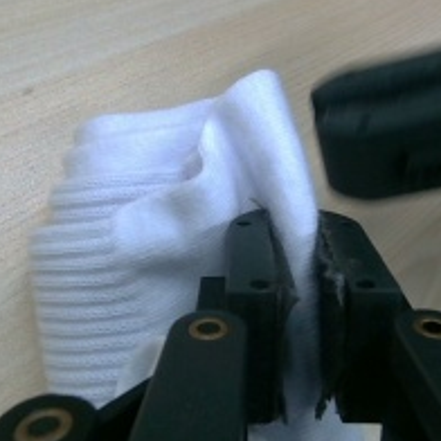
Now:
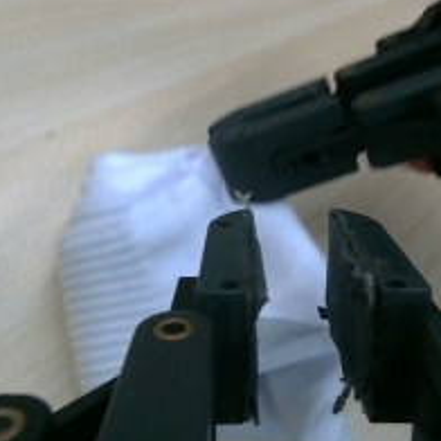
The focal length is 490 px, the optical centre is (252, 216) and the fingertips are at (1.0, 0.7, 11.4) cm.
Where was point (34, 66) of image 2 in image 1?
[9, 5]
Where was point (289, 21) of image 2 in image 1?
out of view
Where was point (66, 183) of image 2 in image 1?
[47, 153]
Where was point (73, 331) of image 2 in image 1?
[49, 343]
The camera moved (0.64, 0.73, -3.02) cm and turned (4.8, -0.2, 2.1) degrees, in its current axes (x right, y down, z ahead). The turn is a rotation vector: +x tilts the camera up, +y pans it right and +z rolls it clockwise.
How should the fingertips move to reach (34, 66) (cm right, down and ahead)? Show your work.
Same point in image 1: (9, 5)
Lens distortion: small
With the camera's turn undone = (9, 5) rotated by (-4.8, 0.2, -2.1) degrees = (12, 61)
Disparity in x = 12 - 34 = -22 px
Pixels from centre = 12 - 252 = -240 px
Depth = (focal length * move right - pixels from centre * move ahead) / disparity = (490 * 0.64 - (-240) * (-3.02)) / (-22) = (313.6 - 724.8) / (-22) = -411.2 / (-22) = 18.7 cm
Right of the camera = (x - centre x) * depth / focal length = (34 - 252) * 18.7 / 490 = -8.3 cm
Down from the camera = (y - centre y) * depth / focal length = (66 - 216) * 18.7 / 490 = -5.7 cm
Offset = (right, down, depth) - fingertips = (-8.3, -5.7, 18.7) - (1.0, 0.7, 11.4) = (-9.3, -6.4, 7.3) cm
If I closed now, would that point be between the fingertips? no
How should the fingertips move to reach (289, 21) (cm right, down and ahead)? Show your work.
Same point in image 1: out of view, so can't triangulate
Estimated depth: about 27.1 cm
Right of the camera = (x - centre x) * depth / focal length = (289 - 252) * 27.1 / 490 = 2.0 cm
Down from the camera = (y - centre y) * depth / focal length = (21 - 216) * 27.1 / 490 = -10.8 cm
Offset = (right, down, depth) - fingertips = (2.0, -10.8, 27.1) - (1.0, 0.7, 11.4) = (1.0, -11.5, 15.7) cm
If I closed now, would that point be between the fingertips? no
